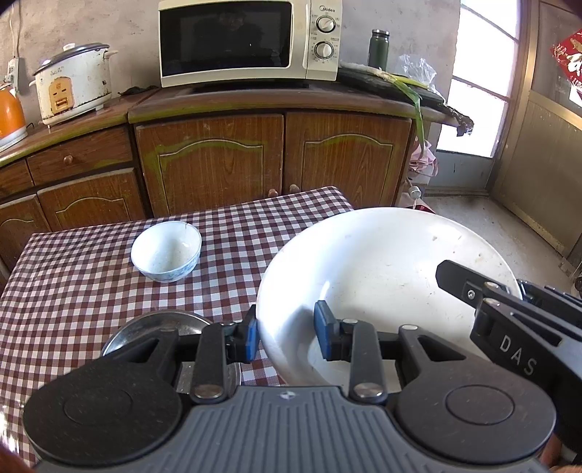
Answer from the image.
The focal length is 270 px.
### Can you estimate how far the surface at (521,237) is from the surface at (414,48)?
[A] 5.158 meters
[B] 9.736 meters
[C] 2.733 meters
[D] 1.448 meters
[D] 1.448 meters

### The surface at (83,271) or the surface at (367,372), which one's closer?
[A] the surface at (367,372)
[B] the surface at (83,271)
[A] the surface at (367,372)

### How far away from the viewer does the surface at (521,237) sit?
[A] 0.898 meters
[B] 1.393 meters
[B] 1.393 meters

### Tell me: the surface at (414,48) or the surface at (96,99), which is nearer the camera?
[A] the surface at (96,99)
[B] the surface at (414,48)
[A] the surface at (96,99)

